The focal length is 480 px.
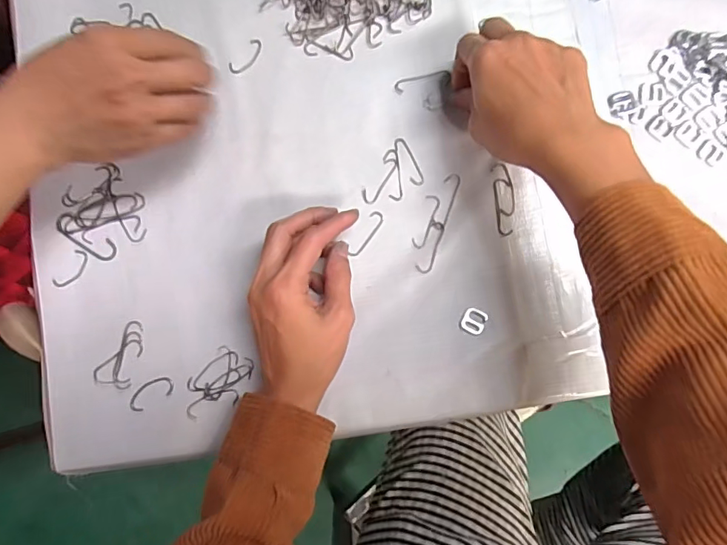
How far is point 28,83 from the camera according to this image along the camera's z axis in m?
0.27

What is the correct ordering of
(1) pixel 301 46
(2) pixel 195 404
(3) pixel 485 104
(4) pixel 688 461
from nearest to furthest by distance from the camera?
(4) pixel 688 461 < (3) pixel 485 104 < (2) pixel 195 404 < (1) pixel 301 46

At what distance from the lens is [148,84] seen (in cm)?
28.2

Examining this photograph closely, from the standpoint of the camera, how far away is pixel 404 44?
388 mm

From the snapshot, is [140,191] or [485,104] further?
[140,191]

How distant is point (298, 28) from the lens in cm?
39.0

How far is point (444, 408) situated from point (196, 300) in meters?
0.20

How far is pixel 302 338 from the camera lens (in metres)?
0.30

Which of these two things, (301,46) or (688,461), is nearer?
(688,461)

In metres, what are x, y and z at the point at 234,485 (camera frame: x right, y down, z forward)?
(-0.079, 0.130, 0.282)

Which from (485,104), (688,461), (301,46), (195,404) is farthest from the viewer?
(301,46)

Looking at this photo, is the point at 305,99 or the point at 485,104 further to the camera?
the point at 305,99

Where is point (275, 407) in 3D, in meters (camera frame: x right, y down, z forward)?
(-0.056, 0.087, 0.301)

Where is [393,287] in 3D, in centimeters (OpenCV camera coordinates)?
(2.2, 1.2, 36.1)

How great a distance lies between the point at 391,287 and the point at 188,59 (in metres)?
0.21

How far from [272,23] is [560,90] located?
0.768 feet

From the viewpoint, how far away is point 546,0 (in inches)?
15.42

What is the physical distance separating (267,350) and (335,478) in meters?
0.91

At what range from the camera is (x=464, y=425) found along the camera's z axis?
47.7 centimetres

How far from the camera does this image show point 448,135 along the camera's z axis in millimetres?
378

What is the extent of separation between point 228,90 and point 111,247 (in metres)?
0.15

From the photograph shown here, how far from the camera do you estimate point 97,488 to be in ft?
3.76

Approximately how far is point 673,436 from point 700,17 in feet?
1.11
